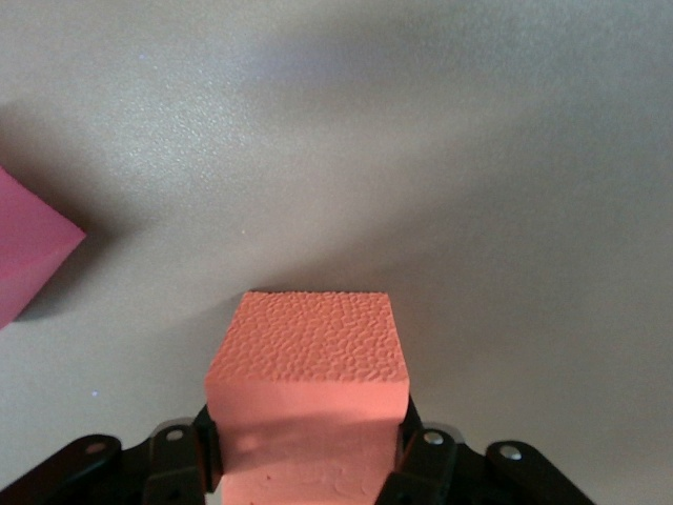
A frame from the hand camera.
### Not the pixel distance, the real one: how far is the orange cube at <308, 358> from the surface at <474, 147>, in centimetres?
About 9.7 centimetres.

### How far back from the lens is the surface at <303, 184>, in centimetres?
About 15.6 centimetres.

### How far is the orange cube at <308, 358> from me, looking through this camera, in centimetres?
About 12.6 centimetres.

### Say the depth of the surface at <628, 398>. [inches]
About 7.6 inches.

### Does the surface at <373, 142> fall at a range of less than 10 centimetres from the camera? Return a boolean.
False

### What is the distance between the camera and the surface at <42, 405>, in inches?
About 7.6 inches.

